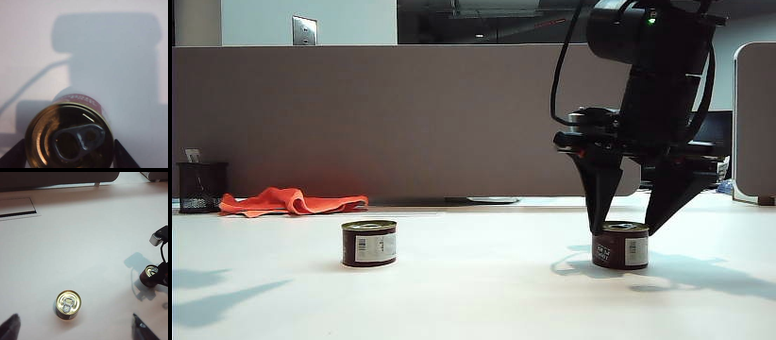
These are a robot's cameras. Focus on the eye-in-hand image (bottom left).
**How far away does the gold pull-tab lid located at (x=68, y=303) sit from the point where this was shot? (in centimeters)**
33.8 centimeters

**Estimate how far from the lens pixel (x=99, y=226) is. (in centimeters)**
57.6 centimeters

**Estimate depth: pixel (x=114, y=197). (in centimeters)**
72.1 centimeters

